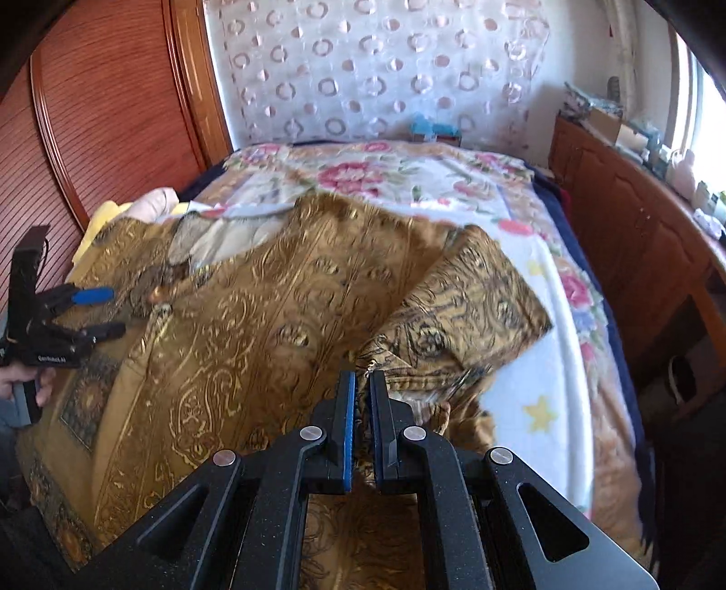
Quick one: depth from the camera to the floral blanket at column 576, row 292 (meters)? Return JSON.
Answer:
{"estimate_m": 0.566}
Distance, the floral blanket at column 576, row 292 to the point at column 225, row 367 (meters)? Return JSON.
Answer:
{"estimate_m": 0.762}
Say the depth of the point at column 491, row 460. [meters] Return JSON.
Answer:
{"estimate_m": 0.062}
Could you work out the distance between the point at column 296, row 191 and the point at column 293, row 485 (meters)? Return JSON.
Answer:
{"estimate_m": 0.984}
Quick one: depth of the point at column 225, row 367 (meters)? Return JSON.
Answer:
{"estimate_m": 0.201}
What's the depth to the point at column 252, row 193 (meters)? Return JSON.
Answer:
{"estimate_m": 0.918}
